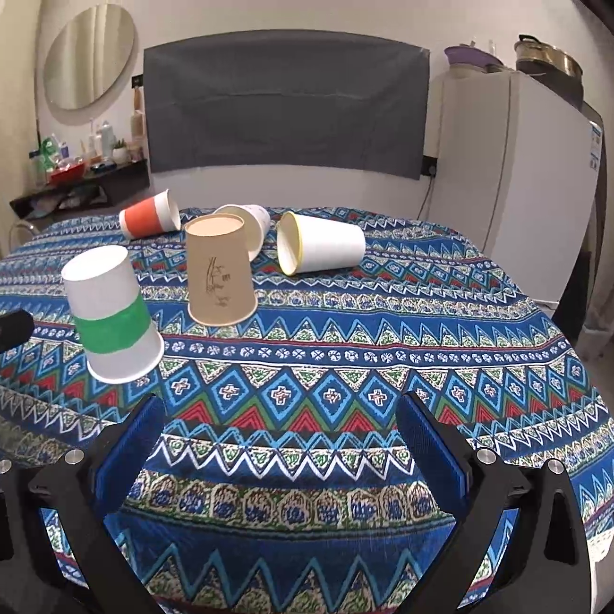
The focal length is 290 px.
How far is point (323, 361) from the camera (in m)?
0.231
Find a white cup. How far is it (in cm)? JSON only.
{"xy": [310, 243], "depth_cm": 30.1}
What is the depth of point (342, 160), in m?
1.026
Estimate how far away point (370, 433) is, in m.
0.176
